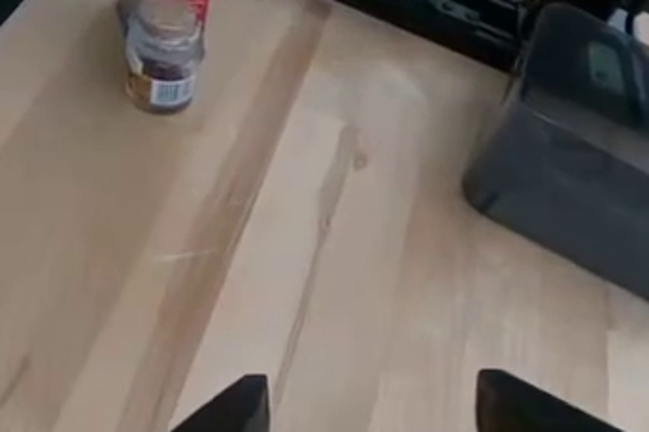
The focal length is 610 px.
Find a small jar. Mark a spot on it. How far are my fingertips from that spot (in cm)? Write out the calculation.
Where the fingertips would meet: pixel (363, 395), depth ≈ 10.9 cm
Small jar: pixel (163, 27), depth ≈ 32.6 cm
Ahead = object depth - fingertip depth = 32.6 - 10.9 = 21.7 cm
Right of the fingertips ≈ -8.6 cm
Down from the fingertips ≈ -16.0 cm
Distance = √(ahead² + right² + down²) = √(21.7² + (-8.6)² + (-16.0)²) = 28.3 cm
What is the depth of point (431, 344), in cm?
34.5
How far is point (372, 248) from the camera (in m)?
0.367
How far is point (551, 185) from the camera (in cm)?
36.0
